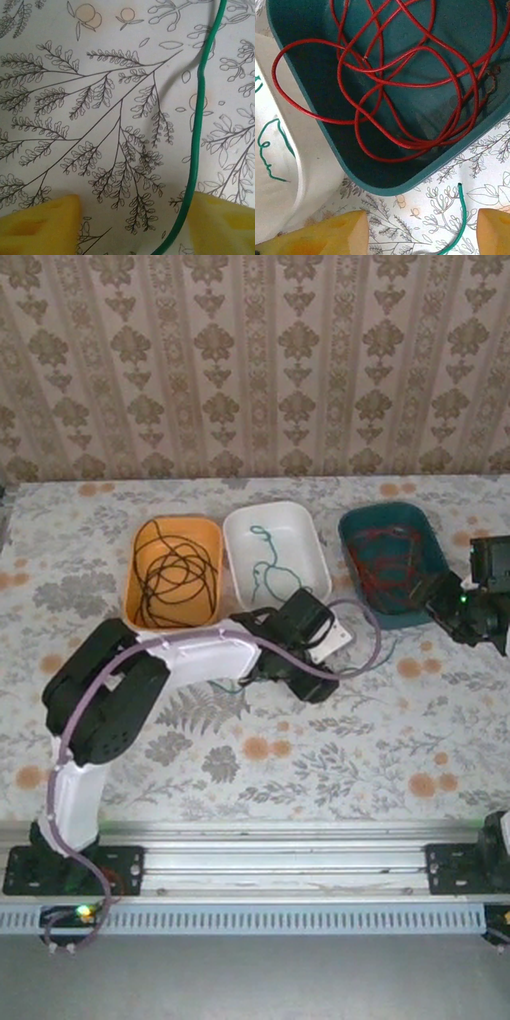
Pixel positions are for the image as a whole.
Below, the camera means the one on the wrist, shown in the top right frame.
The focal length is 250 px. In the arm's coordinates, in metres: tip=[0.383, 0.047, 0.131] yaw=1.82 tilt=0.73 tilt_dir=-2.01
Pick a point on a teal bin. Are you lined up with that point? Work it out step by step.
Teal bin: pixel (354, 155)
Spot straight below the gripper: (508, 171)
Offset right in the picture ≈ -0.102 m
Offset up in the picture ≈ 0.014 m
Picture right, in the arm's axes = (cos(yaw), sin(yaw)) = (cos(1.82), sin(1.82)) = (-0.247, 0.969)
Picture up, in the arm's axes = (-sin(yaw), cos(yaw)) = (-0.969, -0.247)
Move = offset right * picture right + offset up * picture up = -0.102 * (-0.247, 0.969) + 0.014 * (-0.969, -0.247) = (0.012, -0.102) m
New position = tip + move = (0.383, 0.047) + (0.012, -0.102) = (0.395, -0.055) m
Length of the move = sqrt(0.012^2 + (-0.102)^2) = 0.103 m
Lined up (within 0.02 m)? 0.103 >= 0.02, so no
